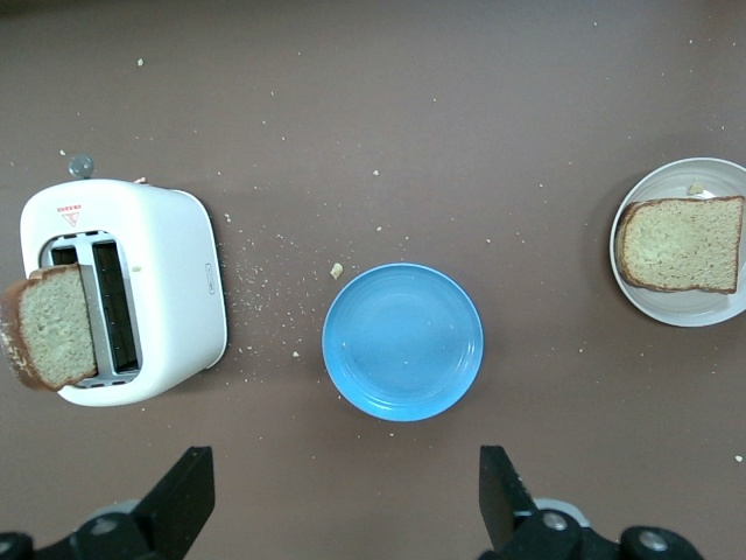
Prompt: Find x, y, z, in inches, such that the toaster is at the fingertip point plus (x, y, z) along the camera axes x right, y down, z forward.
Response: (-9.4, -1.6, 10.9)

